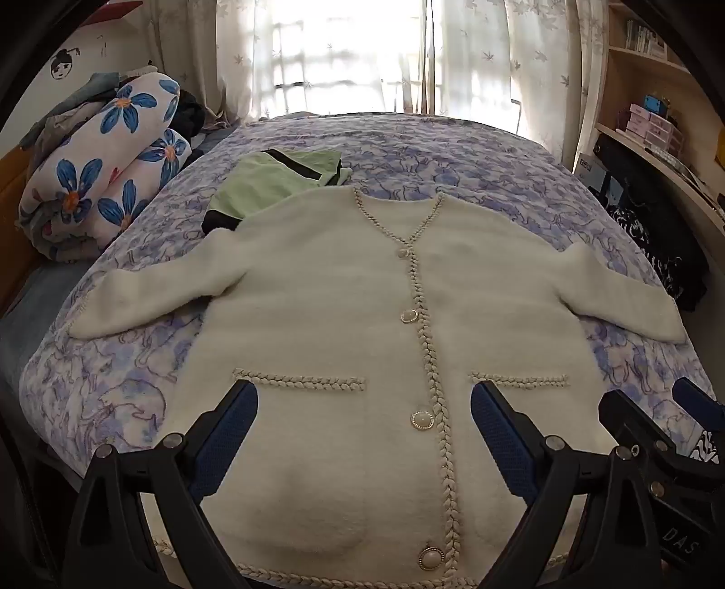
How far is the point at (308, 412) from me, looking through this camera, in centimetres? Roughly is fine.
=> 26
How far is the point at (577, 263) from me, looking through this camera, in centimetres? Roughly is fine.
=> 39
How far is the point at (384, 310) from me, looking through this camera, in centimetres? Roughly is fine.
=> 35
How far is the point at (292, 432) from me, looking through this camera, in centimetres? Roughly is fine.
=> 24
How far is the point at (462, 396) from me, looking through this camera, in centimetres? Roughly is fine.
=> 26
